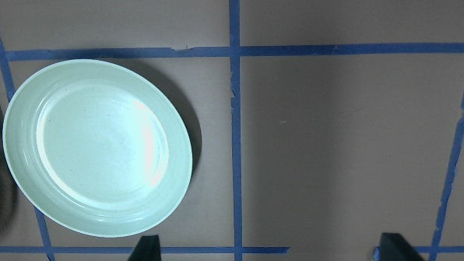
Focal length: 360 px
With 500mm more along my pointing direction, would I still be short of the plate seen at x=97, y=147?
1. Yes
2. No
2. No

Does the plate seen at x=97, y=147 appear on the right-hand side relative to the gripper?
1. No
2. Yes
1. No

